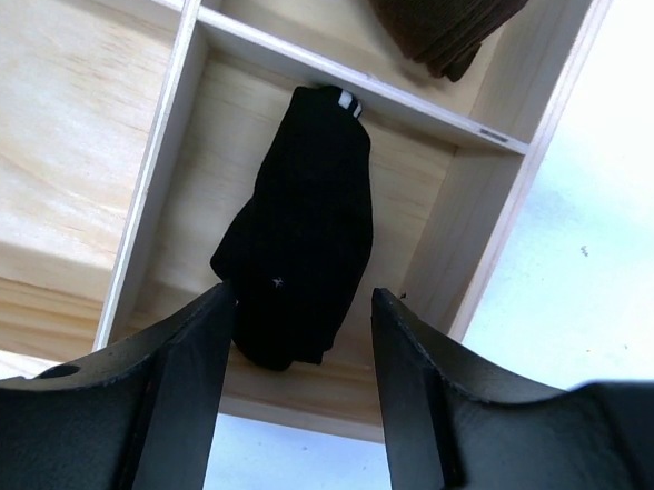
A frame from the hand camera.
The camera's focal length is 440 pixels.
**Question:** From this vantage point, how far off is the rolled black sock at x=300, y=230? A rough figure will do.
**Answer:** About 0.15 m.

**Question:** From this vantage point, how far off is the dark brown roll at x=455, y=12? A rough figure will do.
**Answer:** About 0.12 m.

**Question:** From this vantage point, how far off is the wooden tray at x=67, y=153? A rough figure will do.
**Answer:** About 0.15 m.

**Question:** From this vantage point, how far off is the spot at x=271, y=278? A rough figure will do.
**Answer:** About 0.15 m.

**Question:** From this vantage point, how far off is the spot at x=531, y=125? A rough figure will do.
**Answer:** About 0.14 m.

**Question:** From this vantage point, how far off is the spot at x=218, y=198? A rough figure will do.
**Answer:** About 0.17 m.

